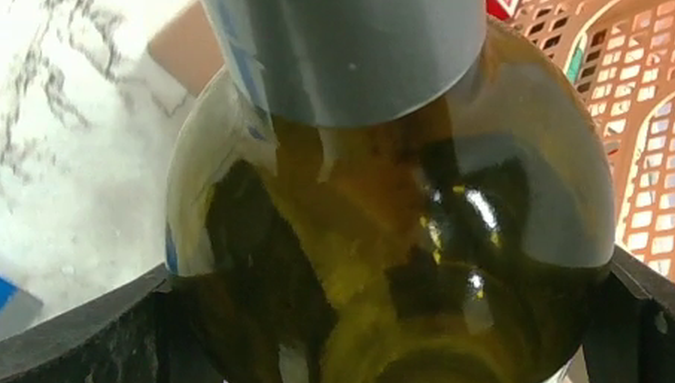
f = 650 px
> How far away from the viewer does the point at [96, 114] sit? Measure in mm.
285 mm or so.
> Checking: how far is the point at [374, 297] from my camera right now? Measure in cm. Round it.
Roughly 9 cm.
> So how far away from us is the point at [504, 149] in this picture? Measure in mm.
That's 92 mm.
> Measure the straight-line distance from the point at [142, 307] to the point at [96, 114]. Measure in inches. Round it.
About 8 in.
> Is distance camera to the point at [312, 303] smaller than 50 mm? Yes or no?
No
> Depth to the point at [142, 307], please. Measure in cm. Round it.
The depth is 10 cm.
